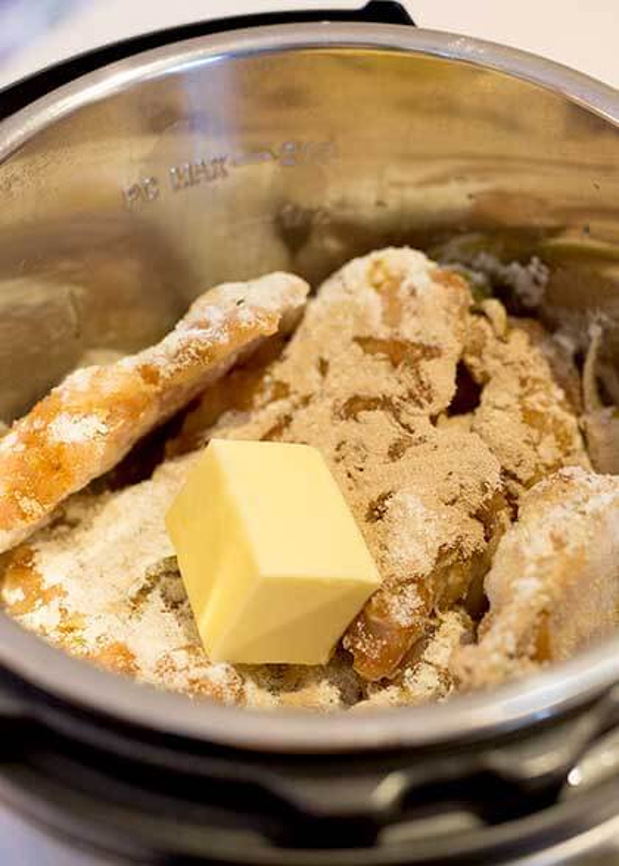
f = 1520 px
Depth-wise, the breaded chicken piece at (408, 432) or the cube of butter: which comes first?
cube of butter
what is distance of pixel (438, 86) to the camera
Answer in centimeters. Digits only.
42.8
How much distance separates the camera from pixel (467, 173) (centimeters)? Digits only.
43.8
